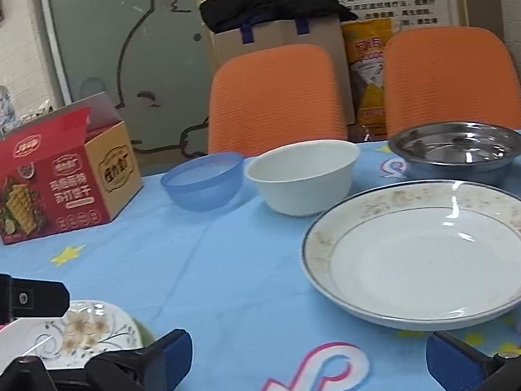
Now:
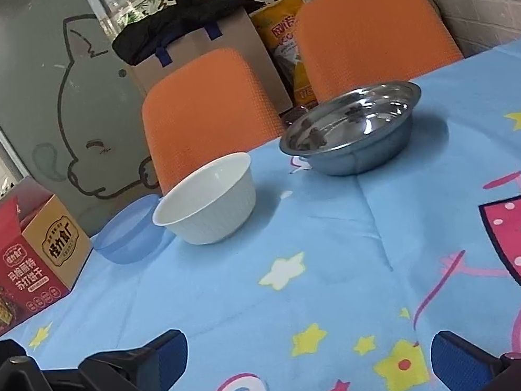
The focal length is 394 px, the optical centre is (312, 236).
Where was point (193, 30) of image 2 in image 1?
[282, 19]
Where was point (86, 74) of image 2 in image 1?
[161, 26]
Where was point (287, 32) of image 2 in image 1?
[369, 52]
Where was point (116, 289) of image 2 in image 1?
[174, 231]
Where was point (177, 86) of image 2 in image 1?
[258, 65]
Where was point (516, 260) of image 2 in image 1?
out of view
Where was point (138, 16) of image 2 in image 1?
out of view
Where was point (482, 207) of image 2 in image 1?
out of view
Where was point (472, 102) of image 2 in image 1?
out of view
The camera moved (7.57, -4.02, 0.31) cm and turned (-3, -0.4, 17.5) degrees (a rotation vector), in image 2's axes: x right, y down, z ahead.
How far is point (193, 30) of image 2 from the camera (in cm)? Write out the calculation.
In image 1: (282, 19)
Lens distortion: too large to triangulate
Depth: about 104.0 cm
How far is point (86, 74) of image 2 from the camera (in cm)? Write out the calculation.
In image 1: (161, 26)
Lens distortion: too large to triangulate
Depth: about 126.6 cm
